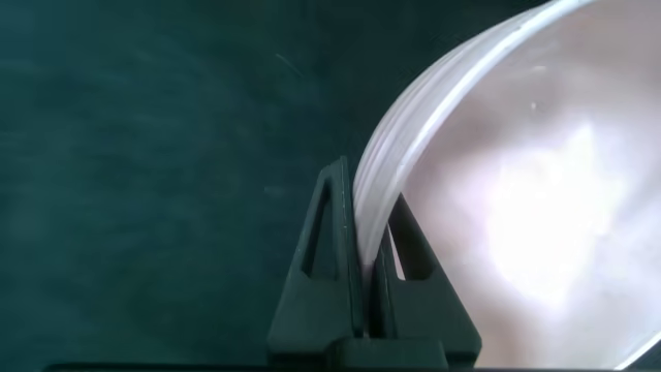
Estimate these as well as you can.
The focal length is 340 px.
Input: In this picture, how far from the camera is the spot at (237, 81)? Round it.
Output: around 16 cm
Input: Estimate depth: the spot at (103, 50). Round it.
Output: around 15 cm
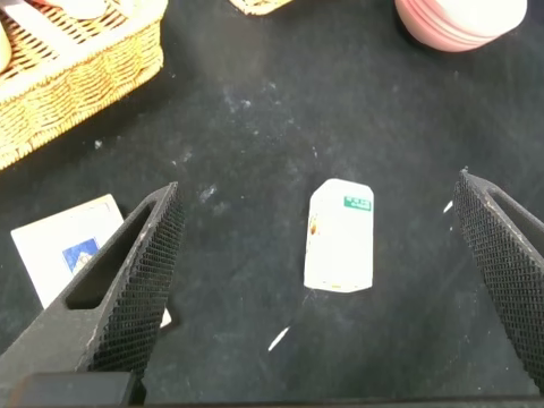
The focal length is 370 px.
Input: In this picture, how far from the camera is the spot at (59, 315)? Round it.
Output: around 7 cm
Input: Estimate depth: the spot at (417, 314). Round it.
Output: around 31 cm
